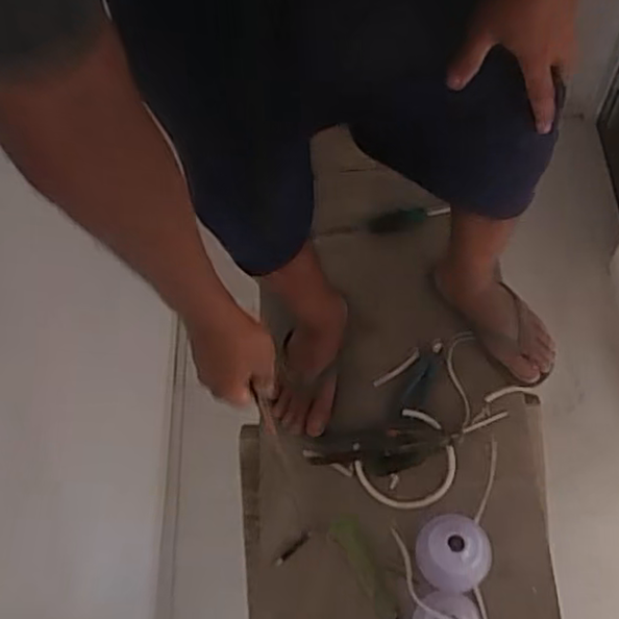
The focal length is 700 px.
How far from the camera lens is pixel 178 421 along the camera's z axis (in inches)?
91.69

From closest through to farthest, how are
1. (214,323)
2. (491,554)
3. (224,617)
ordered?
(214,323), (491,554), (224,617)

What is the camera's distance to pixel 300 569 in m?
0.952

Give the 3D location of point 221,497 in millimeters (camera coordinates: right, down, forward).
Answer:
(-293, 627, 2331)

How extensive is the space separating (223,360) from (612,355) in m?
2.136

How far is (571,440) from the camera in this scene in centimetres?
229.9

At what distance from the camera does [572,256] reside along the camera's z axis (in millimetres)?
2592

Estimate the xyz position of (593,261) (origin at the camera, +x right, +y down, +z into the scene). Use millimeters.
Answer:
(1048, -178, 2562)

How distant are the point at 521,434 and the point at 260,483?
15.20 inches

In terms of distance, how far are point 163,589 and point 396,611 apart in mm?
1371

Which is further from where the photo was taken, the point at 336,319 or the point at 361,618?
the point at 336,319

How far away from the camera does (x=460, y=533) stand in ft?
2.921

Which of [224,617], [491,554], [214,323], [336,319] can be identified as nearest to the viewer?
[214,323]

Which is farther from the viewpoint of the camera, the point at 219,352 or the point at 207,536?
the point at 207,536

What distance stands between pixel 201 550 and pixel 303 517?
4.516ft

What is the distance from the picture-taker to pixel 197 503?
2276mm

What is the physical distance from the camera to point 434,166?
796 millimetres

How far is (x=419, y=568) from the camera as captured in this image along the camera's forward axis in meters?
0.943

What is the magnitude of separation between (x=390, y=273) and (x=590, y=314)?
60.72 inches

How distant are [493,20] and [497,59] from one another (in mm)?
38

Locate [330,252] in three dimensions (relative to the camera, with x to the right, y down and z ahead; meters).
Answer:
(0.037, -0.097, 1.200)

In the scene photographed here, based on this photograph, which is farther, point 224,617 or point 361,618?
point 224,617

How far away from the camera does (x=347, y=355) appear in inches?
45.16
